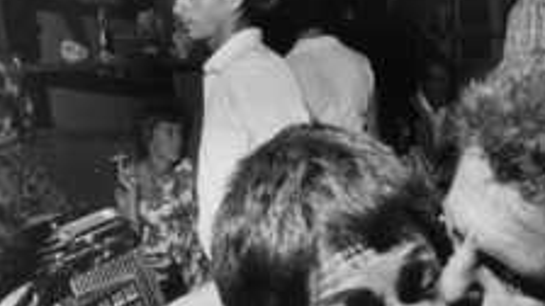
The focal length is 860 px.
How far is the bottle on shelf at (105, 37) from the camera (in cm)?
408.2
